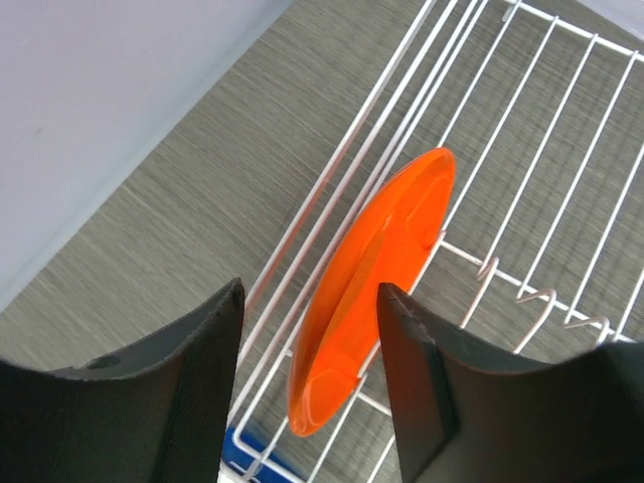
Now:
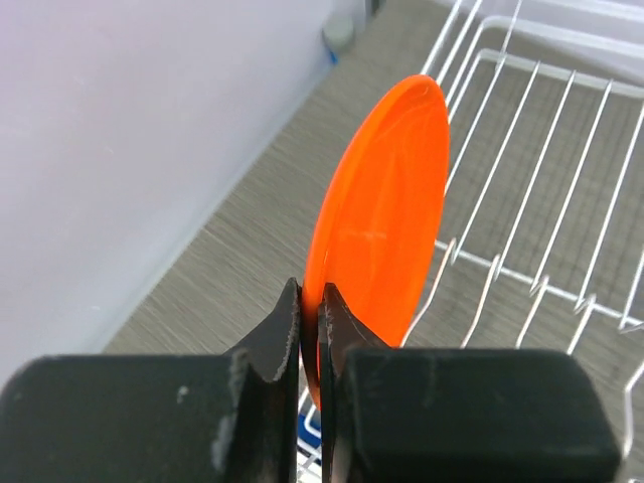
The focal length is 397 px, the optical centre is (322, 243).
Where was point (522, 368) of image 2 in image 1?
on the gripper
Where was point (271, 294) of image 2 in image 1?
[206, 277]
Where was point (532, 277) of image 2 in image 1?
[521, 278]
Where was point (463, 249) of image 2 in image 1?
[445, 239]
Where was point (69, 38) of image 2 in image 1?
out of view
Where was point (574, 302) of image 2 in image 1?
[564, 313]
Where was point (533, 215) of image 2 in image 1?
[528, 205]
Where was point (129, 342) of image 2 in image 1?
[17, 327]
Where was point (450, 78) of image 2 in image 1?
[451, 27]
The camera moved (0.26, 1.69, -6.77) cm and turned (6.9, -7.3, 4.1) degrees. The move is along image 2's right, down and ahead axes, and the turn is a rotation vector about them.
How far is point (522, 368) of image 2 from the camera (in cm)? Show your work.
Match in image 1: it moves with the camera, so can't triangulate
Depth ≈ 3.4 cm
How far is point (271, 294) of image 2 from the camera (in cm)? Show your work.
Match in image 1: (206, 277)
Lens distortion: small
With the camera's turn undone = (206, 277) rotated by (-6.9, 7.3, -4.1) degrees = (262, 331)
Disparity in y = 331 − 294 = 37 px
Pixels from centre = 331 − 243 = 88 px
Depth = (focal length × move down − pixels from centre × move ahead) / disparity = (397 × 1.69 − 88 × (-6.77)) / 37 = (670.93 − (-595.76)) / 37 = 1266.69 / 37 = 34.2 cm
